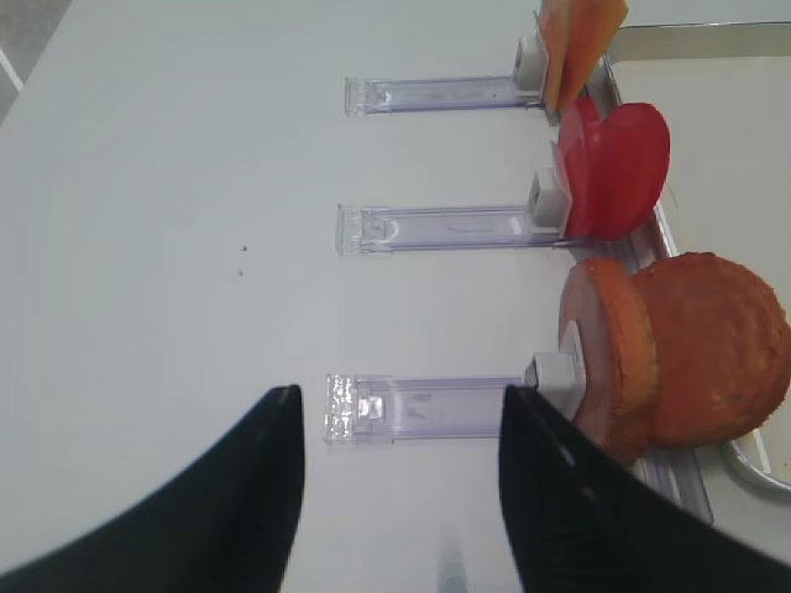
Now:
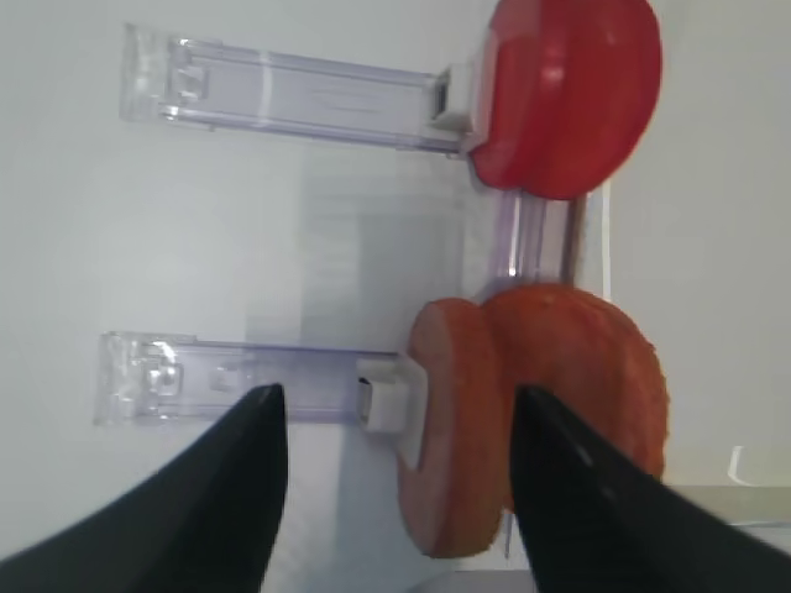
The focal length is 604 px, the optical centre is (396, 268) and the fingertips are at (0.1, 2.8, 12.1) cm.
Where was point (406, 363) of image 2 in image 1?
[560, 347]
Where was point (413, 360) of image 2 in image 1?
[565, 326]
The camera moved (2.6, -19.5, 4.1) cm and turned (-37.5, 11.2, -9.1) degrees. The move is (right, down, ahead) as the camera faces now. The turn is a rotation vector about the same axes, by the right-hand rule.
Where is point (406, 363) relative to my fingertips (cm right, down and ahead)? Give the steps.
Same point in image 1: (560, 347)
Lens distortion: small
Corrected for the turn = (560, 347) rotated by (37.5, -11.2, 9.1) degrees = (466, -56)
Parallax in y = -56 - 363 = -419 px
Pixels from centre = -56 - 268 = -324 px
Depth = (focal length * move down - pixels from centre * move ahead) / parallax = (604 * (-19.5) - (-324) * 4.1) / (-419) = (-11778 - (-1328.4)) / (-419) = -10449.6 / (-419) = 24.9 cm
Right of the camera = (x - centre x) * depth / focal length = (406 - 396) * 24.9 / 604 = 0.4 cm
Down from the camera = (y - centre y) * depth / focal length = (363 - 268) * 24.9 / 604 = 3.9 cm
From the fingertips = (right, down, depth) - fingertips = (0.4, 3.9, 24.9) - (0.1, 2.8, 12.1) = (0.3, 1.1, 12.8) cm
Would closing now pinch that exact spot? no
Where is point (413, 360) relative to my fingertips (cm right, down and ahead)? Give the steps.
Same point in image 1: (565, 326)
Lens distortion: small
Corrected for the turn = (565, 326) rotated by (37.5, -11.2, 9.1) degrees = (478, -81)
Parallax in y = -81 - 360 = -441 px
Pixels from centre = -81 - 268 = -349 px
Depth = (focal length * move down - pixels from centre * move ahead) / parallax = (604 * (-19.5) - (-349) * 4.1) / (-441) = (-11778 - (-1430.9)) / (-441) = -10347.1 / (-441) = 23.5 cm
Right of the camera = (x - centre x) * depth / focal length = (413 - 396) * 23.5 / 604 = 0.7 cm
Down from the camera = (y - centre y) * depth / focal length = (360 - 268) * 23.5 / 604 = 3.6 cm
From the fingertips = (right, down, depth) - fingertips = (0.7, 3.6, 23.5) - (0.1, 2.8, 12.1) = (0.6, 0.8, 11.4) cm
Would closing now pinch that exact spot? no
